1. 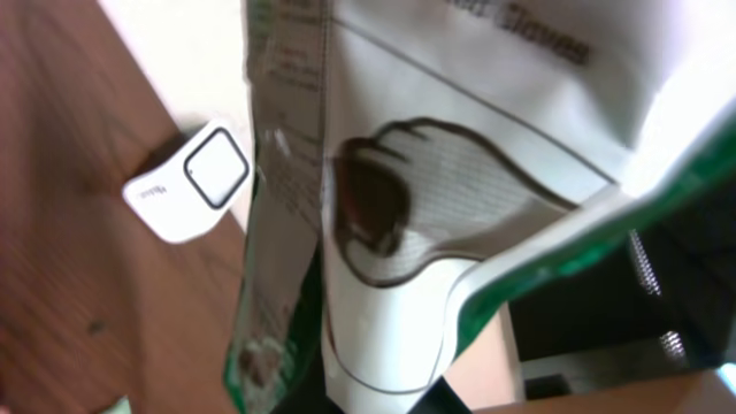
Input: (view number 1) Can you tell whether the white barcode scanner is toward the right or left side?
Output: Left.
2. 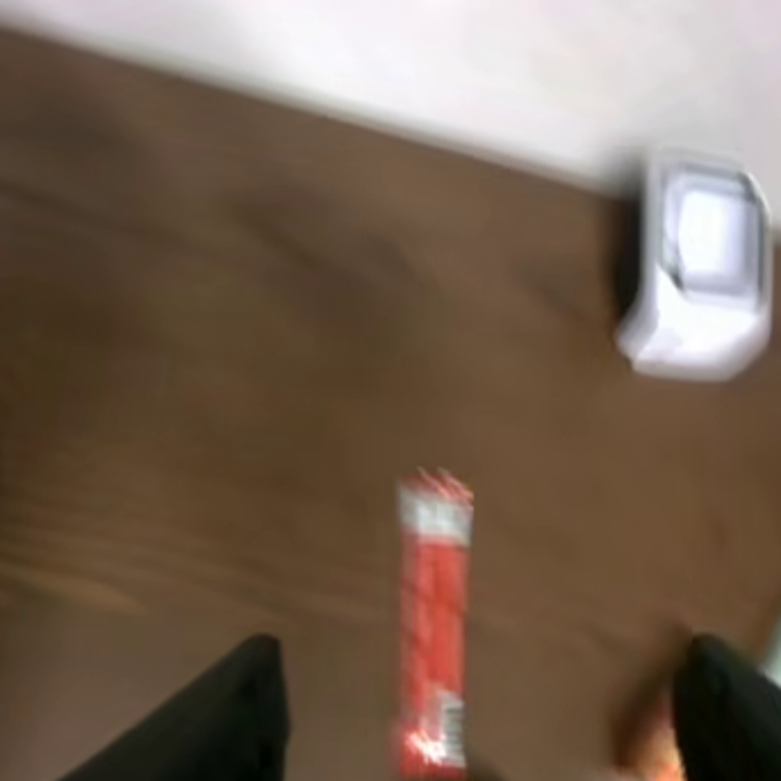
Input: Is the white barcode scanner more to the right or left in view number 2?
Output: Right.
